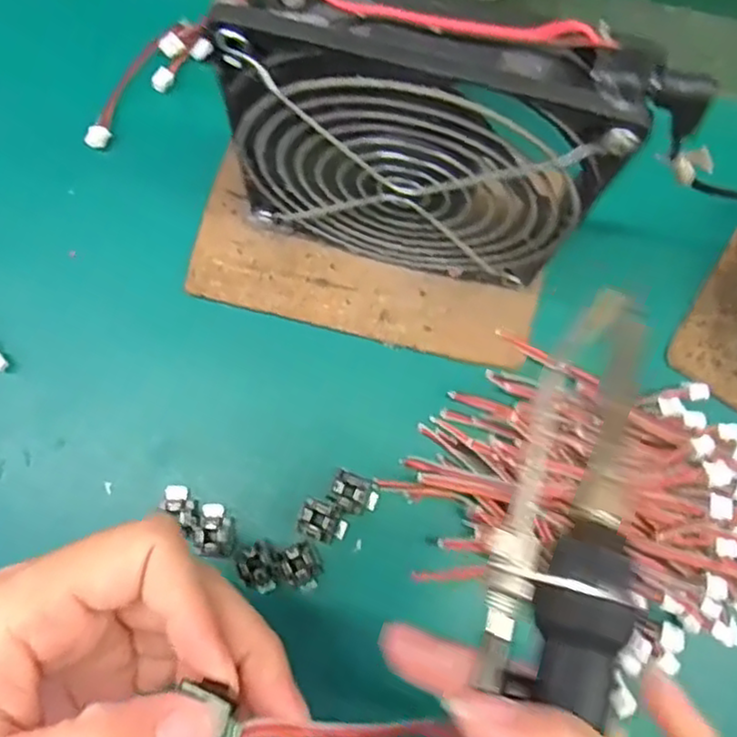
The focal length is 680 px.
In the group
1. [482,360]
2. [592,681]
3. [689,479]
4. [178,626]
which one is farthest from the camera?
[482,360]

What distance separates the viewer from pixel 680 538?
252mm

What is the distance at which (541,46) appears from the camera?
0.18m

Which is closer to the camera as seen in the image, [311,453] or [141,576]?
[141,576]

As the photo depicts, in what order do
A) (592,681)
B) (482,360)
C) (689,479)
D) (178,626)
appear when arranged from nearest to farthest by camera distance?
1. (592,681)
2. (178,626)
3. (689,479)
4. (482,360)

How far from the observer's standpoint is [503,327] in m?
0.28

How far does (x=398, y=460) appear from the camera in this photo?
0.27 metres

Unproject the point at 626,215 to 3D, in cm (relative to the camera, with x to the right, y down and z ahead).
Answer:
(11.5, -6.9, 30.6)

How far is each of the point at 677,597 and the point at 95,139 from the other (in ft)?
0.97

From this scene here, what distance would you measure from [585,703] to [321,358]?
0.17 meters

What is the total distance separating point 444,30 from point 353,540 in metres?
0.18

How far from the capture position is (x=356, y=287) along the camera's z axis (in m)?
0.28

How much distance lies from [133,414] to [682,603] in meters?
0.22

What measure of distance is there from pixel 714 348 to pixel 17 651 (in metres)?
0.27

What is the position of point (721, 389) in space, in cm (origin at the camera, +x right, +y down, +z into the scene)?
(14.5, 0.9, 28.3)

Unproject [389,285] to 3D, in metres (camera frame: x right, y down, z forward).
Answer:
(0.009, -0.035, 0.285)

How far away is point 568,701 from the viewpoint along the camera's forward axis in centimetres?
14.2

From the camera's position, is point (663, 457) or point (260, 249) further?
point (260, 249)

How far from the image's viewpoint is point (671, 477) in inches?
9.97

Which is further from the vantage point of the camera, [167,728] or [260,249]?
[260,249]

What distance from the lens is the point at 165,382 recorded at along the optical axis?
27.2cm

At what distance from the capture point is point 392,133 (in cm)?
20.4

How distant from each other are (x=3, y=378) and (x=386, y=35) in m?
0.20
